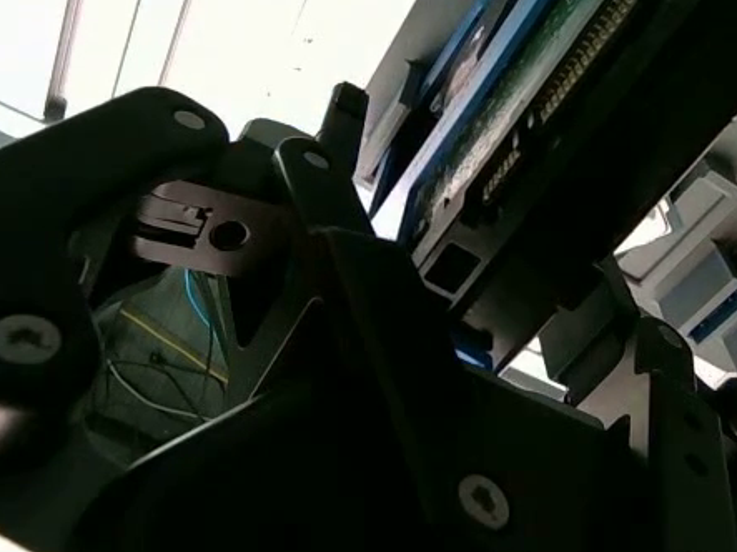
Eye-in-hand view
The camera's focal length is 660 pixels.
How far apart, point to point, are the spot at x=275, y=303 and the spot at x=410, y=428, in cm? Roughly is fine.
~4 cm
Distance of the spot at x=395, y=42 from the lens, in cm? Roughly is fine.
~23 cm
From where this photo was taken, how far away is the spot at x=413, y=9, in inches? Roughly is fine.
~9 in
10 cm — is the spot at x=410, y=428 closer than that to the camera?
yes
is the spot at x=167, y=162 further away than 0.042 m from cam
yes
